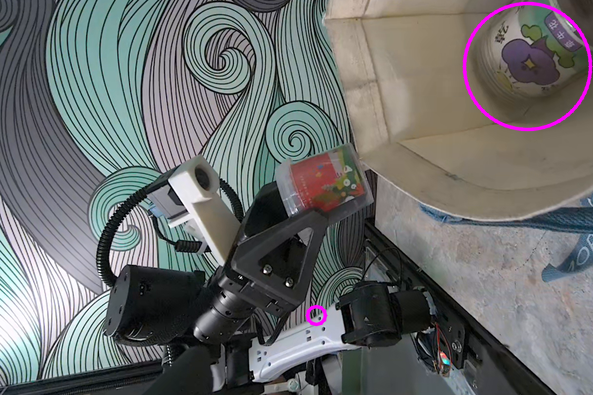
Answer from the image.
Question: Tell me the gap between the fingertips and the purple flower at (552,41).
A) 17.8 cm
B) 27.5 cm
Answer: B

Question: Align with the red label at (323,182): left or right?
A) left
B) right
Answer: A

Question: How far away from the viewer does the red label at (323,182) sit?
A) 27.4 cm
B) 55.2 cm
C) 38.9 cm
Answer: A

